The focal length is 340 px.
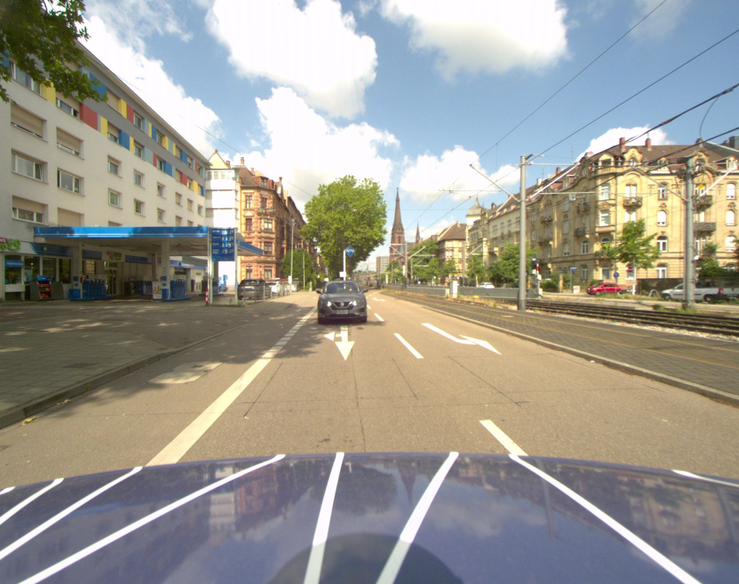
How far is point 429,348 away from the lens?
8343 mm

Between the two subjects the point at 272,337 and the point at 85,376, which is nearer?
the point at 85,376

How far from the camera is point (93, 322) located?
11.9 meters

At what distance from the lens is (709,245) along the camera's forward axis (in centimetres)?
4933

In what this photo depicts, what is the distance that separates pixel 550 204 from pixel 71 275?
2654 inches

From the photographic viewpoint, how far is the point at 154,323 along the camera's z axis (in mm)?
11830

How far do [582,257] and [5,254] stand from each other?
6313 cm

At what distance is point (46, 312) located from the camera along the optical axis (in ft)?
52.7

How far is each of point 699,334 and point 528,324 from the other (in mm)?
4403

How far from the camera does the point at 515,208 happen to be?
71073mm

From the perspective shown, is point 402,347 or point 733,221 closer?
point 402,347

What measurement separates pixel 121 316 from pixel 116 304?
9.21 metres

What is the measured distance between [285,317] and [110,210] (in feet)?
74.3

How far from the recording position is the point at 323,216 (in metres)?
55.3

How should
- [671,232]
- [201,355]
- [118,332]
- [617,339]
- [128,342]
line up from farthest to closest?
[671,232], [118,332], [617,339], [128,342], [201,355]

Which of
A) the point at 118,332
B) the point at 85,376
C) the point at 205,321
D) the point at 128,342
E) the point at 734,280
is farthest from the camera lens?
the point at 734,280

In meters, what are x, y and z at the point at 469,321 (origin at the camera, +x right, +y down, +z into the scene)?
(3.53, 1.06, 12.60)

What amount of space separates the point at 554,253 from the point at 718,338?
53.8m

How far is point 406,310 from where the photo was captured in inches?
711

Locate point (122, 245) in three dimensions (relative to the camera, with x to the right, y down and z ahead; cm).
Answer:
(-1958, -365, 2482)

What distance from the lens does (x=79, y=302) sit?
21.9 m

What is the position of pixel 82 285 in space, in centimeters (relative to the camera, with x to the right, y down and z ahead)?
(-2120, -49, 2296)

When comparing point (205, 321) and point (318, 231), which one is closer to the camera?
point (205, 321)
